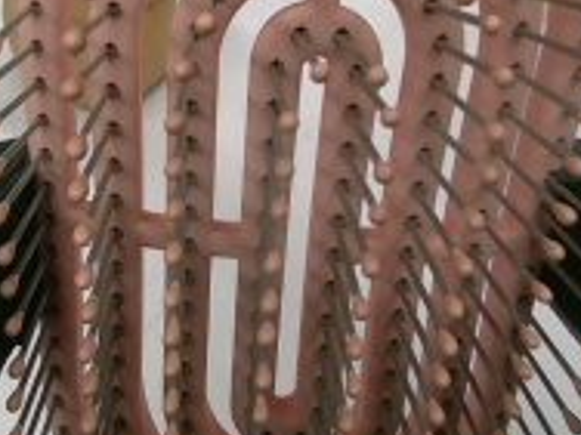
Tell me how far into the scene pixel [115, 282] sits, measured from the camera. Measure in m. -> 0.092 meters
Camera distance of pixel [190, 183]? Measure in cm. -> 8.6 centimeters
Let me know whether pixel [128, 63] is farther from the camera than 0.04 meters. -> Yes
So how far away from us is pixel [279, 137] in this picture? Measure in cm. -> 8.4 centimeters
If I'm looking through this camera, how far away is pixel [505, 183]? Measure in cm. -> 8.6 centimeters
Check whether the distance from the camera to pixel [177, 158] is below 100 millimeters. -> Yes
